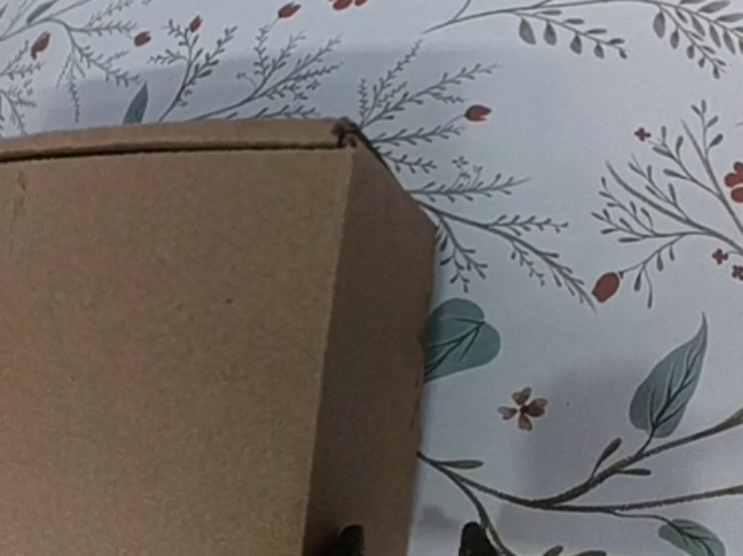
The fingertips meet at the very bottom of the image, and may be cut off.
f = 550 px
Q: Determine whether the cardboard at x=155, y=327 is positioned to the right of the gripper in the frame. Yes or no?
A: no
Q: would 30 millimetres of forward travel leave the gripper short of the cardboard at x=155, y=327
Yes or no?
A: no
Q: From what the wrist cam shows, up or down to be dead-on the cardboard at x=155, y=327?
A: up
